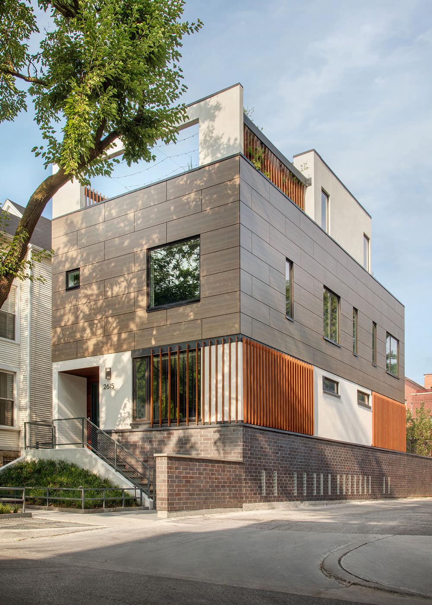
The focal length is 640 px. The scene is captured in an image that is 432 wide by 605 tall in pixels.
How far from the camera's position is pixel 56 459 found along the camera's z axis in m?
19.0

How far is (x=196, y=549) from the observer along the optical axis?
28.1 feet

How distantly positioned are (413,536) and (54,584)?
207 inches

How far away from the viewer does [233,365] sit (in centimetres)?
1742

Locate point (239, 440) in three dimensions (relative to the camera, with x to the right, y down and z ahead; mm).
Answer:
(629, 3614, 16797)

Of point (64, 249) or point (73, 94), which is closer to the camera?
point (73, 94)

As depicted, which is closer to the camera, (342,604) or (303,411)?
(342,604)

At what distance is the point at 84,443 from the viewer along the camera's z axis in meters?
19.2

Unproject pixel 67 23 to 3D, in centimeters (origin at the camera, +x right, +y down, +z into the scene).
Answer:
(-352, -659, 1514)

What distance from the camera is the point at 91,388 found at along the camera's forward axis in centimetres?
2316

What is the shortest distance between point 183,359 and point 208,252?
125 inches

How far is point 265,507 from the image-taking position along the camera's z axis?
57.5 ft

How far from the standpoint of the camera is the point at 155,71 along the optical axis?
1517cm

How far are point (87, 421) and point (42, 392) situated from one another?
7.68 m

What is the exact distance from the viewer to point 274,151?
69.6 feet

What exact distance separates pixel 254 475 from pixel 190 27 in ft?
37.7

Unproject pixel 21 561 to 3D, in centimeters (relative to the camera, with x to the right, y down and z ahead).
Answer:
(-227, 302, 748)

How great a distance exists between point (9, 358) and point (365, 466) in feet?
48.7

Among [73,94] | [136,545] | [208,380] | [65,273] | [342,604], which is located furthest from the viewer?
[65,273]

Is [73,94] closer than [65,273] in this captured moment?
Yes

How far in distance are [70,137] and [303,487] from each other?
12.6 m

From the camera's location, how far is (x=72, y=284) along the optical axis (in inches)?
883

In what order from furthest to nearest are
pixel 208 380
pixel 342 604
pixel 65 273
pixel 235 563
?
pixel 65 273 > pixel 208 380 > pixel 235 563 > pixel 342 604
